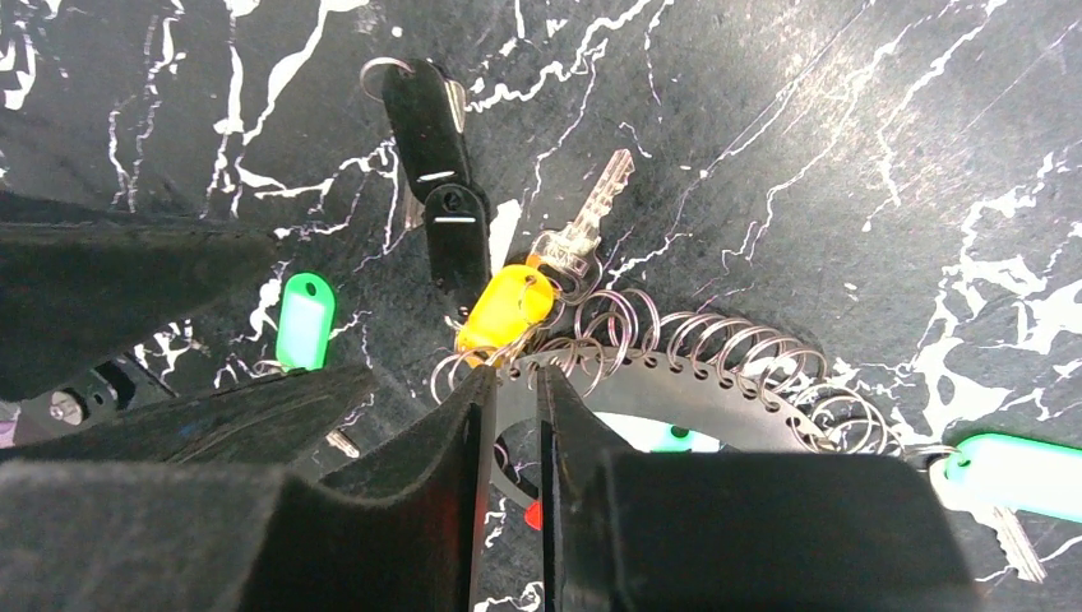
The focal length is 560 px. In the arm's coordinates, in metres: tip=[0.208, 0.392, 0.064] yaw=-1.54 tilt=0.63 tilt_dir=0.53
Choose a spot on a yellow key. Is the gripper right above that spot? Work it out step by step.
Yellow key: at (516, 300)
Going straight down, the gripper lands at: (561, 321)
Offset right in the picture ≈ -0.014 m
Offset up in the picture ≈ 0.008 m
Picture right, in the arm's axes = (cos(yaw), sin(yaw)) = (cos(-1.54), sin(-1.54)) = (0.031, -1.000)
Picture up, in the arm's axes = (-sin(yaw), cos(yaw)) = (1.000, 0.031)
Move = offset right · picture right + offset up · picture up = -0.014 · (0.031, -1.000) + 0.008 · (1.000, 0.031) = (0.008, 0.014) m
Target = tip + move = (0.208, 0.392) + (0.008, 0.014) = (0.216, 0.406) m
Length of the move = √(0.008² + 0.014²) = 0.016 m
Lined up (within 0.02 m)? 0.016 < 0.02, so yes
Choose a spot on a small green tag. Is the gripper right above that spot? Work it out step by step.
Small green tag: at (305, 318)
Going straight down, the gripper lands at: (561, 321)
Offset right in the picture ≈ -0.107 m
Offset up in the picture ≈ -0.010 m
Picture right, in the arm's axes = (cos(yaw), sin(yaw)) = (cos(-1.54), sin(-1.54)) = (0.031, -1.000)
Picture up, in the arm's axes = (-sin(yaw), cos(yaw)) = (1.000, 0.031)
Move = offset right · picture right + offset up · picture up = -0.107 · (0.031, -1.000) + (-0.010) · (1.000, 0.031) = (-0.013, 0.107) m
Target = tip + move = (0.208, 0.392) + (-0.013, 0.107) = (0.195, 0.499) m
Length of the move = √((-0.013)² + 0.107²) = 0.108 m
Lined up (within 0.02 m)? 0.108 ≥ 0.02, so no
